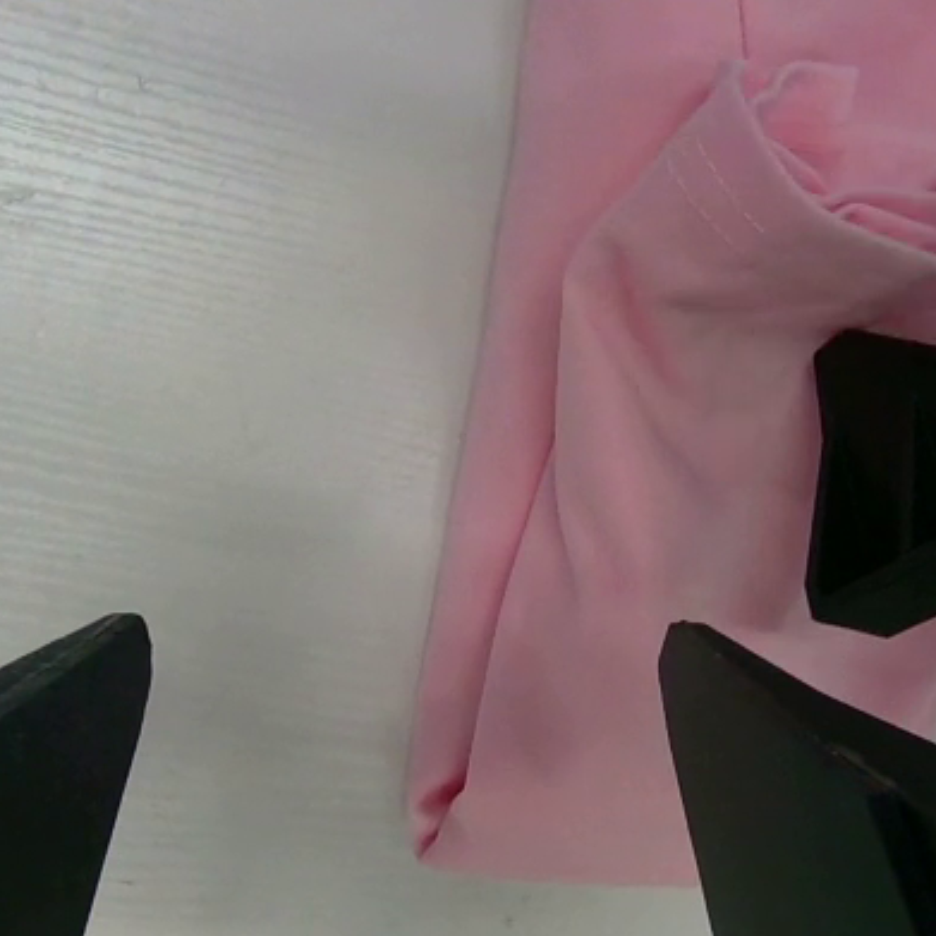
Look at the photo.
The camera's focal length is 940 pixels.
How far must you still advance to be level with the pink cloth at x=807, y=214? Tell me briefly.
The approach-axis offset between the TCP and the pink cloth at x=807, y=214 is 101mm.

